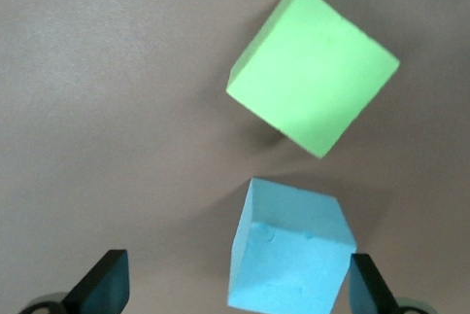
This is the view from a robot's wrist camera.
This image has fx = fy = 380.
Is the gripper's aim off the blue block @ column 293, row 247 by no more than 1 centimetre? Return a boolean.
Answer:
False
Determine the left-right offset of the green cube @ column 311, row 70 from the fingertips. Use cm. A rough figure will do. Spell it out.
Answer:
Right three centimetres.
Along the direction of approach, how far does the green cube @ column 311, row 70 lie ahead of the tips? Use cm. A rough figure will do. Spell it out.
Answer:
Two centimetres.
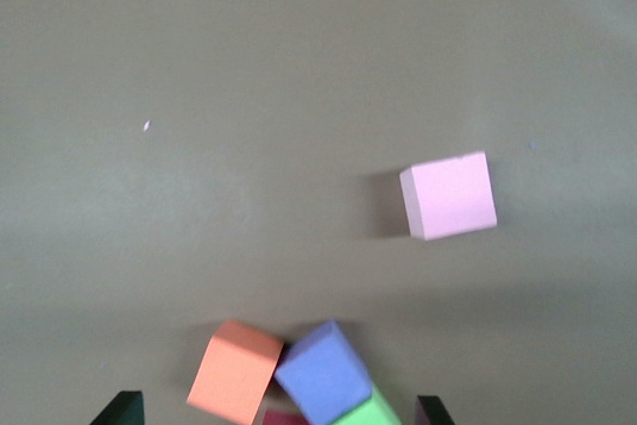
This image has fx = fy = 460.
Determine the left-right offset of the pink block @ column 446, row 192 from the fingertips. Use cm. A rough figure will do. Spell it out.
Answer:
Right twelve centimetres.
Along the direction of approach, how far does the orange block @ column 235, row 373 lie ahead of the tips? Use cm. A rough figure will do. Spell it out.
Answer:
Twenty-two centimetres.
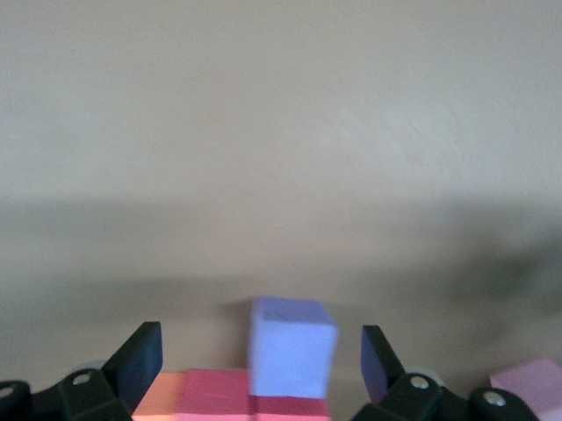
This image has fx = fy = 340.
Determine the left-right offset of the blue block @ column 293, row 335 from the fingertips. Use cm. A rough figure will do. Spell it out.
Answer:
Right two centimetres.
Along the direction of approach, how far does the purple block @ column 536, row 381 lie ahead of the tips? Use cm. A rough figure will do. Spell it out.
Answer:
Seventeen centimetres.
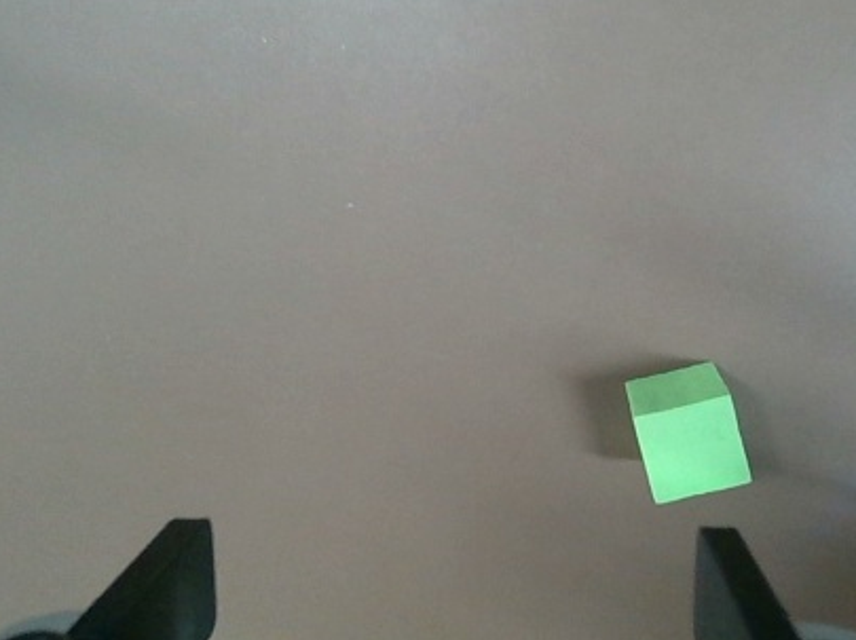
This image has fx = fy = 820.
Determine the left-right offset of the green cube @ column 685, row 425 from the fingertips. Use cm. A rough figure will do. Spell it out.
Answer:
Right twelve centimetres.
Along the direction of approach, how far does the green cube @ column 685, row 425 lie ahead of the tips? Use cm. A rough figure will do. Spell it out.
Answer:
Thirty-three centimetres.
